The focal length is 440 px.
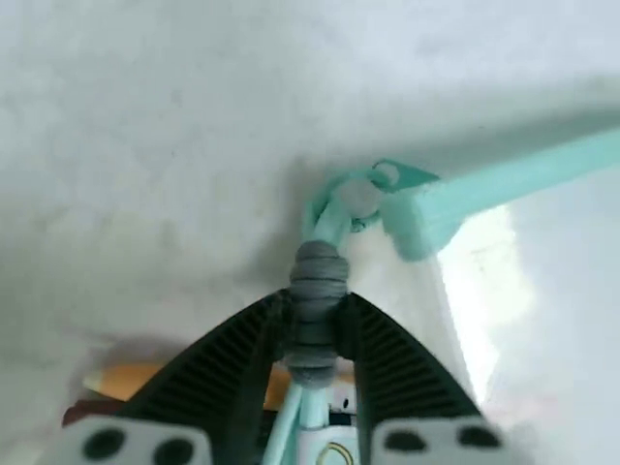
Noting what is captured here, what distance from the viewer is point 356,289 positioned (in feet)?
0.525

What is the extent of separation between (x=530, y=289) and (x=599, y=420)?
6.7 cm

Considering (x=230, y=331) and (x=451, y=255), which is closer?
(x=230, y=331)

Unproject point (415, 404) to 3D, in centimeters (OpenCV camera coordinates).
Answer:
(2.2, 3.5, 8.7)

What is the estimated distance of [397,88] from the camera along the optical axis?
0.525 feet

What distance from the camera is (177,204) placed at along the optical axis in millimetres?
148

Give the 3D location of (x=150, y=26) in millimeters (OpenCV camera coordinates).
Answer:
(-50, -65, 144)

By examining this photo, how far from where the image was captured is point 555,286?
17.5 centimetres

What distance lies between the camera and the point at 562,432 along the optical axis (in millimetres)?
179

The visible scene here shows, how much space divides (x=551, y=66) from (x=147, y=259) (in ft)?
0.546

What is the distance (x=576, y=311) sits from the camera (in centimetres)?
17.8

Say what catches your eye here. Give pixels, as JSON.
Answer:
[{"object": "mint-green cord", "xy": [328, 226]}]

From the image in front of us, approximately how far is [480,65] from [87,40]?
137 millimetres

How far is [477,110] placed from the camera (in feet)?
0.544

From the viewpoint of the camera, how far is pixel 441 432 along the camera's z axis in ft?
0.258

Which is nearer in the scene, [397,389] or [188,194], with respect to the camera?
[397,389]

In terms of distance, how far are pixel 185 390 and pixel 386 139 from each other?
4.32 inches

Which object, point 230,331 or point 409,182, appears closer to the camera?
point 230,331
